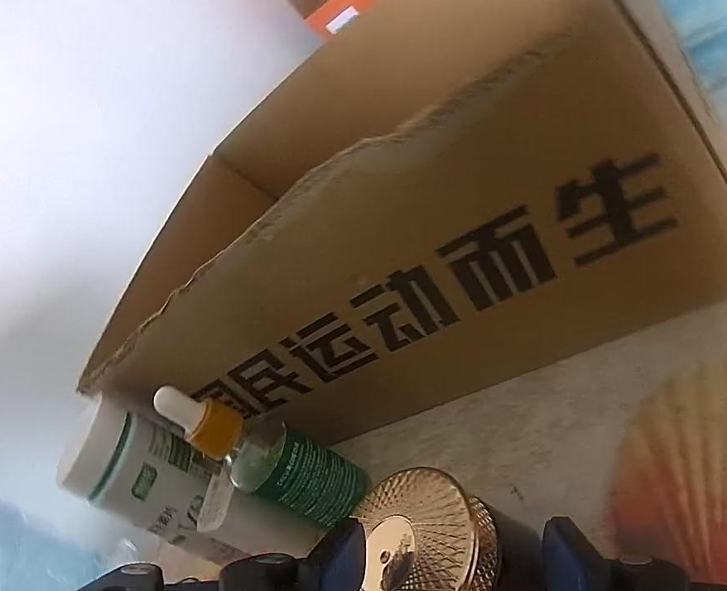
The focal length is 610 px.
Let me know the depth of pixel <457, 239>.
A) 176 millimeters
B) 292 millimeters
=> A) 176 millimeters
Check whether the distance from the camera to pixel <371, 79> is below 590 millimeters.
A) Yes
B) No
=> A) Yes
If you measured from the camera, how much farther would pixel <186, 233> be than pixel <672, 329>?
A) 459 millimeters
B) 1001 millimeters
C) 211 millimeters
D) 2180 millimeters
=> C) 211 millimeters
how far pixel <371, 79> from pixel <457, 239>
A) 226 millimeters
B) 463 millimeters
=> A) 226 millimeters
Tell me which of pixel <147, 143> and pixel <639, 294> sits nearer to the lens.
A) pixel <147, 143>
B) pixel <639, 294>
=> B) pixel <639, 294>
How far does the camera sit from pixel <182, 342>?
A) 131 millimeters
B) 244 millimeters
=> B) 244 millimeters
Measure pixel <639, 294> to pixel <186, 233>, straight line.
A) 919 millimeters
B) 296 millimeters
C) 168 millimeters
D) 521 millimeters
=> B) 296 millimeters
